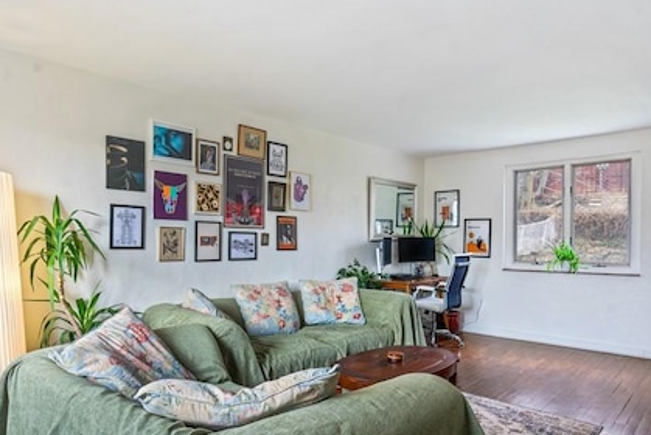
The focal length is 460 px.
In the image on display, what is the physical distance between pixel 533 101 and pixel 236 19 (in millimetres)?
2725

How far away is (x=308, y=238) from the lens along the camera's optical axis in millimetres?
4922

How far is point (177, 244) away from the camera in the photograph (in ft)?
12.0

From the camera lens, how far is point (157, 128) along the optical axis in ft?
11.7

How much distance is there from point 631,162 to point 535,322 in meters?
2.02

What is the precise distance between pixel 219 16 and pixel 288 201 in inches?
93.8

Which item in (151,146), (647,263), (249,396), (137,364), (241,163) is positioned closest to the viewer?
(249,396)

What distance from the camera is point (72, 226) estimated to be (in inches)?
119

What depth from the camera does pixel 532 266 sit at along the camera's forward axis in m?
5.81

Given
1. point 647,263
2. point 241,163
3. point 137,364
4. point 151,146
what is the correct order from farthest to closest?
point 647,263 > point 241,163 > point 151,146 > point 137,364

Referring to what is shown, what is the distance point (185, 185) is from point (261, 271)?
1148 mm

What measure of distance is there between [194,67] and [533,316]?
15.7ft

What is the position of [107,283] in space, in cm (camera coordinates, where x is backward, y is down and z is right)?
(-319, 48, -159)

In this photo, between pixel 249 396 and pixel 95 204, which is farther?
pixel 95 204

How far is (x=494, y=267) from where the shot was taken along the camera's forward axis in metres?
6.07

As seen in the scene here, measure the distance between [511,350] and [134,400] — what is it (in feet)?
15.7

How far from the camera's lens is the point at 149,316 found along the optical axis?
2.86m

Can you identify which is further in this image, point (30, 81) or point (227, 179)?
point (227, 179)

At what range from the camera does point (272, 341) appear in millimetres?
3299

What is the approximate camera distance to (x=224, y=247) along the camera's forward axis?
403 centimetres

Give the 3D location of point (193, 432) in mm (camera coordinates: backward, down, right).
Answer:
(-1066, 530, -326)

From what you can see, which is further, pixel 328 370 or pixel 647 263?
pixel 647 263

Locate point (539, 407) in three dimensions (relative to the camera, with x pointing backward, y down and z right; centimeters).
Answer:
(-339, 140, 155)
